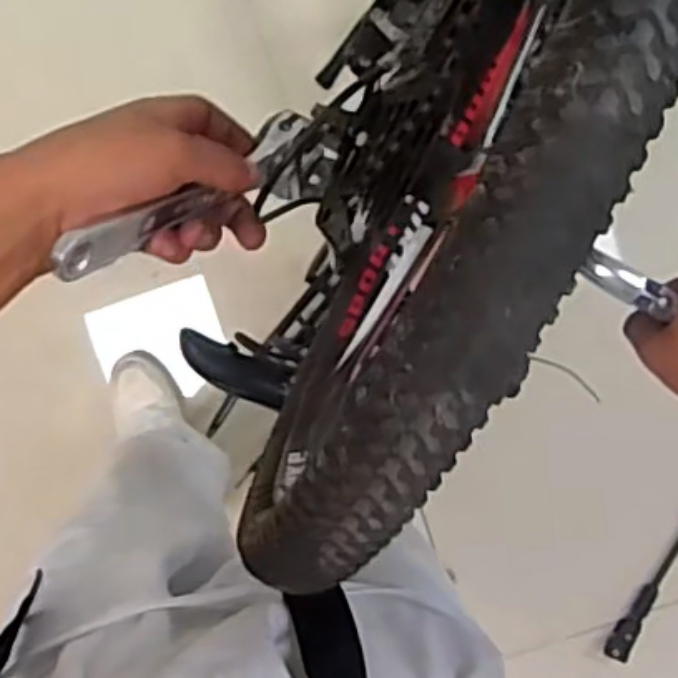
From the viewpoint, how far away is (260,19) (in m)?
1.427

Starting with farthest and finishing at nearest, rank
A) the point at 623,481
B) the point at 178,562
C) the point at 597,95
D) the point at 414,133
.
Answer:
the point at 623,481, the point at 178,562, the point at 414,133, the point at 597,95

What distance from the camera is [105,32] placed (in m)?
1.438

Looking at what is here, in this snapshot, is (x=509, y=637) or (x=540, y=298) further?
(x=509, y=637)

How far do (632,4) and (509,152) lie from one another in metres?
0.059

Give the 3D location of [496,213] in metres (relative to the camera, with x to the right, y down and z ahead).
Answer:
(0.051, -0.041, 0.307)

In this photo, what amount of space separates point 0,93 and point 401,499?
1.290 m

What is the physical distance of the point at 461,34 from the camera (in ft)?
1.545

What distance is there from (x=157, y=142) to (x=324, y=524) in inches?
7.07

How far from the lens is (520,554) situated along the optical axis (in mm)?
1581

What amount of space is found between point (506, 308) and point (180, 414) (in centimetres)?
112.3

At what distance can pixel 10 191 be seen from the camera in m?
0.386

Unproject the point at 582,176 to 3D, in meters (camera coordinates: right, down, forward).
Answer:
(0.078, -0.052, 0.302)

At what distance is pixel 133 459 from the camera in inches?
35.10

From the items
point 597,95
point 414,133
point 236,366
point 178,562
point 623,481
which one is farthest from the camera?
point 623,481

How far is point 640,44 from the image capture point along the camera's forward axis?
11.85 inches

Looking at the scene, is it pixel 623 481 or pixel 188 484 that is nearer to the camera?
pixel 188 484

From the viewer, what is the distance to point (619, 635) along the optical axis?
58.12 inches

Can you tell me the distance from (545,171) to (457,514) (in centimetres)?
137.1

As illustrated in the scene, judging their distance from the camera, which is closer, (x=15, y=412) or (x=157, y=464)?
(x=157, y=464)

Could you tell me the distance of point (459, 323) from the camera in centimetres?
31.7

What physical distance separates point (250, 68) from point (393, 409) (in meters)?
1.201

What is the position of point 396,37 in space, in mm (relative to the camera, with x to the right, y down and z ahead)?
(31, -163, 515)
